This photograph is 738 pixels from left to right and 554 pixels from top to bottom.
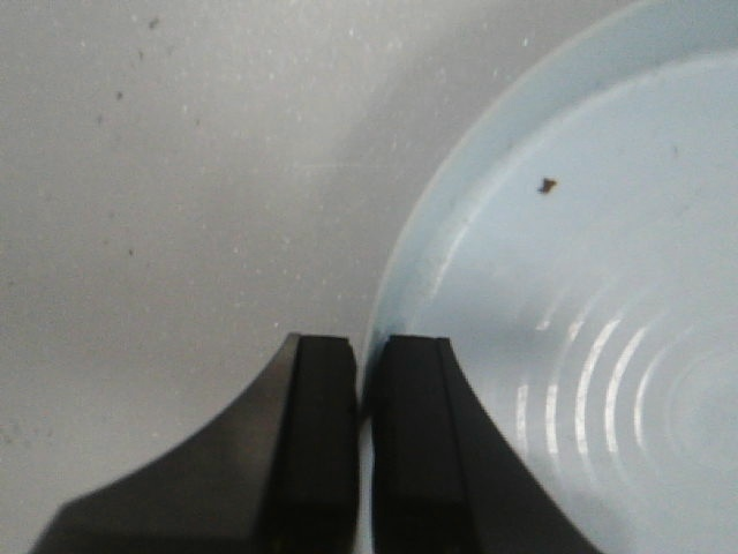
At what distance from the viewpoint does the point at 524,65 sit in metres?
0.134

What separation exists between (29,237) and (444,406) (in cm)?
11.3

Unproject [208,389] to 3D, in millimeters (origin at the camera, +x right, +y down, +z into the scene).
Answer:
(-41, 35, 144)

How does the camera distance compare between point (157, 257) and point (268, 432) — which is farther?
point (157, 257)

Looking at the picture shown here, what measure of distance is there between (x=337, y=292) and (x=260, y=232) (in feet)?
0.080

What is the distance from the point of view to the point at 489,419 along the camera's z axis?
9.0 centimetres

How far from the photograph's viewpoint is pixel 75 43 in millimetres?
138

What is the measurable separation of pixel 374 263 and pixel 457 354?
0.100 feet

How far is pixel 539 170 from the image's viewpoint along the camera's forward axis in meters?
0.136

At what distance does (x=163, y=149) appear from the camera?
139mm

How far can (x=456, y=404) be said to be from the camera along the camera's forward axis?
3.67 inches

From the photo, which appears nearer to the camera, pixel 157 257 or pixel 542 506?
pixel 542 506

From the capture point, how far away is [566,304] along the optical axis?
13.8 centimetres

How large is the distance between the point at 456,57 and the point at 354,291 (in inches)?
2.42

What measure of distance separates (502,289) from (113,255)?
0.317 feet

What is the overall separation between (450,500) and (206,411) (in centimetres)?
9.0

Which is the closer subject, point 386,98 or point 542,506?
point 542,506

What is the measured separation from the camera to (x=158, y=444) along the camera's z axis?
0.478 ft

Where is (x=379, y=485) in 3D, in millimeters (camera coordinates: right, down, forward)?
(1, 32, 78)

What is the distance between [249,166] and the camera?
0.139 m

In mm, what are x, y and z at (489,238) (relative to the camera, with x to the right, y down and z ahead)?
(29, -3, 138)
